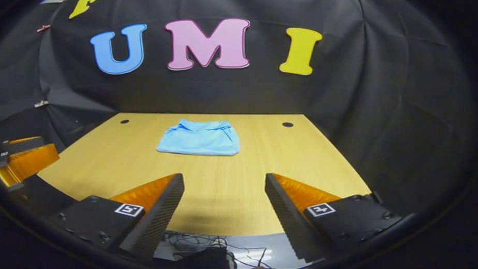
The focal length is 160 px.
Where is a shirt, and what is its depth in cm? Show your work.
Pixel: (199, 138)
Edge pixels: (163, 135), (239, 139)
Span in the image = √((239 - 163)² + (139 - 135)²) = 76 px
Physical span ≈ 32.2 cm
Distance = focal length · physical span / span in the image = 160 · 32.2 / 76 = 67.8 cm
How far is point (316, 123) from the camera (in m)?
0.82
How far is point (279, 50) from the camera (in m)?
0.60
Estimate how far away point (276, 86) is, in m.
0.74
